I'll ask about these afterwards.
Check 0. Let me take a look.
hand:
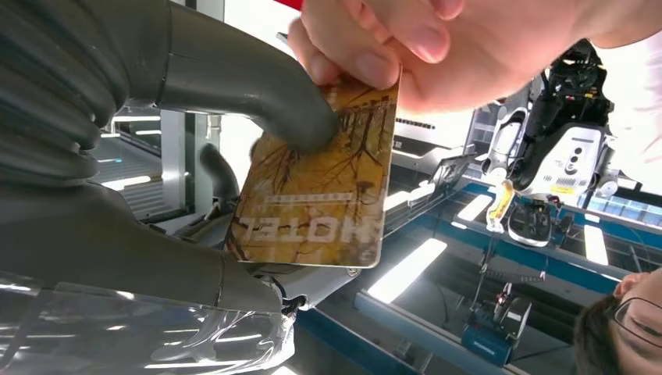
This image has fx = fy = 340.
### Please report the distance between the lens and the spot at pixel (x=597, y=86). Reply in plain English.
5.3 feet, roughly.

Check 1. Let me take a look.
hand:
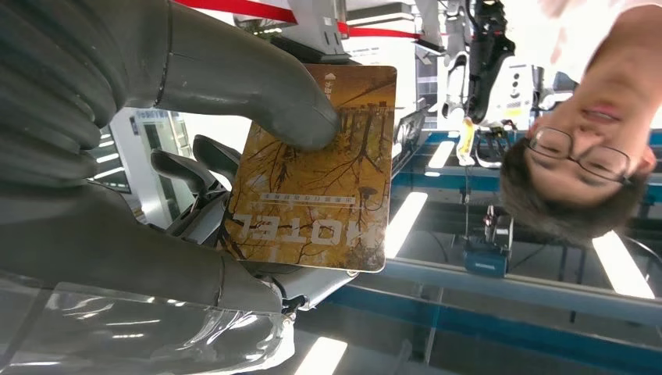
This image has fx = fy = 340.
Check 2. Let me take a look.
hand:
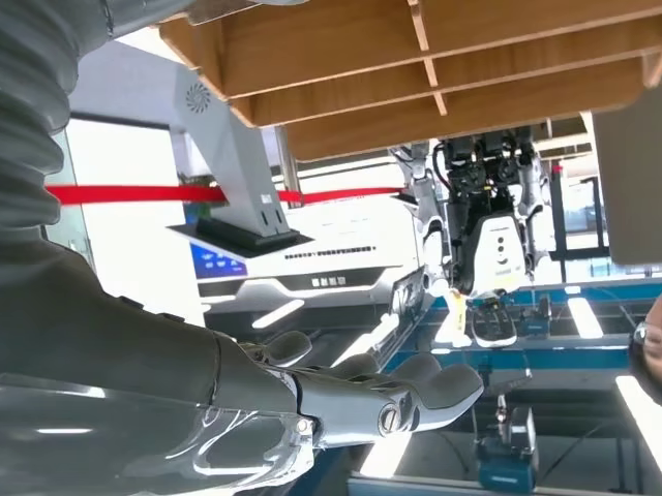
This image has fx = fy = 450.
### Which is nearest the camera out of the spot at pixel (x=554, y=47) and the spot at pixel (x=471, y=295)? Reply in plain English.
The spot at pixel (x=554, y=47), it seems.

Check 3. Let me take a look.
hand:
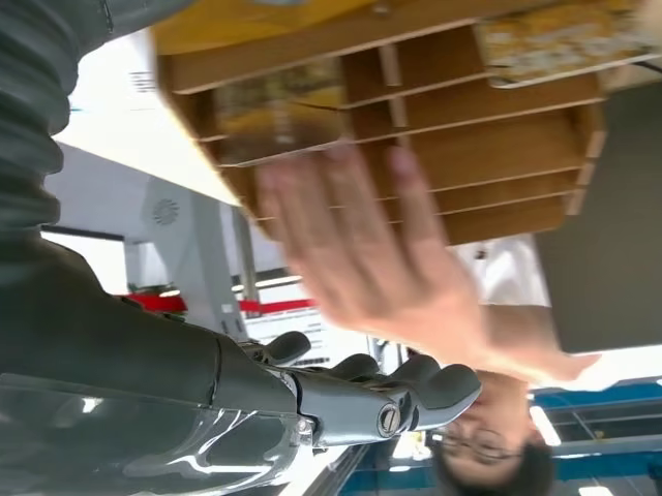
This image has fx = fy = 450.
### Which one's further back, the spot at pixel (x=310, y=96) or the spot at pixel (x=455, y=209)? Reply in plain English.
The farther one is the spot at pixel (x=455, y=209).

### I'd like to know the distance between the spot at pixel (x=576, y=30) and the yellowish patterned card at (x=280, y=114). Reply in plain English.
Somewhere around 0.4 feet.

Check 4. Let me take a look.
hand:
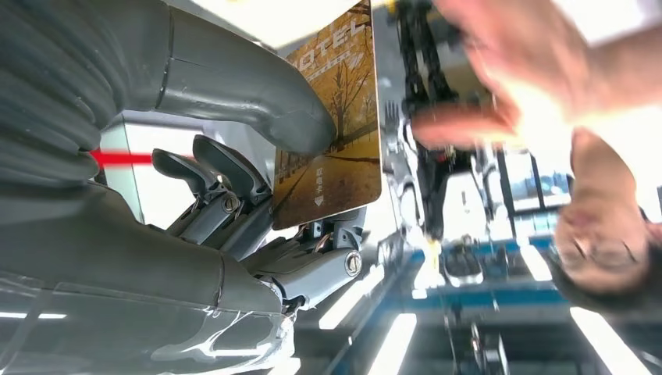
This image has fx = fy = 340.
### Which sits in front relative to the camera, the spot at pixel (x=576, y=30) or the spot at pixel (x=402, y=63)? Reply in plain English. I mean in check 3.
The spot at pixel (x=576, y=30) is in front.

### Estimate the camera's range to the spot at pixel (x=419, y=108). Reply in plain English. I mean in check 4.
The depth is 7.0 feet.

